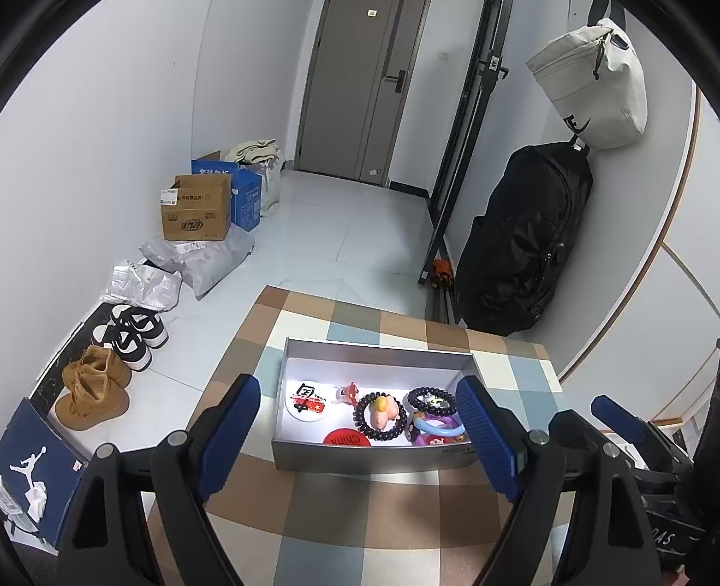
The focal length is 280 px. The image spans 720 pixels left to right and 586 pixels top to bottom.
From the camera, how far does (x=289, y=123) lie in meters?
2.07

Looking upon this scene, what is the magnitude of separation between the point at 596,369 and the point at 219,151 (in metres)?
1.72

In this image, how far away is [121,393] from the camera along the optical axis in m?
0.51

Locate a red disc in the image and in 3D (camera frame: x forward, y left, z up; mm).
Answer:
[347,438], at (226, 11, -127)

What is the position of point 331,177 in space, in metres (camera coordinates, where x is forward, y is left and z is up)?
(2.364, 0.249, 1.025)

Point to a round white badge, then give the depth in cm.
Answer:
(306,399), 25.1 cm

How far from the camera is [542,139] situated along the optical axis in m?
0.62

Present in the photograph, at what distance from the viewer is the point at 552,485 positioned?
0.152 feet

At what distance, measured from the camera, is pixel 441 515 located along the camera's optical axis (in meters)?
0.18

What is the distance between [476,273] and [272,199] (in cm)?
129.1

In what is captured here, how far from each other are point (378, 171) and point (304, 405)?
2381mm

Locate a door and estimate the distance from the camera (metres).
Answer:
(357, 84), 1.874 metres

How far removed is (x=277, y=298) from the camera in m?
0.36

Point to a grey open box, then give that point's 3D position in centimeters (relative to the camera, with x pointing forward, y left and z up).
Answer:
(371, 456), at (17.8, -0.9, -11.6)

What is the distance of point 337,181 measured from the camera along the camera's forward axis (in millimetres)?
2272

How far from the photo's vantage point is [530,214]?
1.446 ft

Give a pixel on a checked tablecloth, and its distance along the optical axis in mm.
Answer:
(357, 522), 168 mm

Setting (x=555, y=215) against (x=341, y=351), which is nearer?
(x=341, y=351)

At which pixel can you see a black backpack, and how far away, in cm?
(523, 241), 45.9 cm

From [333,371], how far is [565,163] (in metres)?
0.54

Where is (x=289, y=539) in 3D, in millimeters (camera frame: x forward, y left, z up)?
(146, 52, -181)

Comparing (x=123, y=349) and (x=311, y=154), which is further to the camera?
(x=311, y=154)

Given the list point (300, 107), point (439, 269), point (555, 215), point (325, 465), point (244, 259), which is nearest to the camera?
point (325, 465)
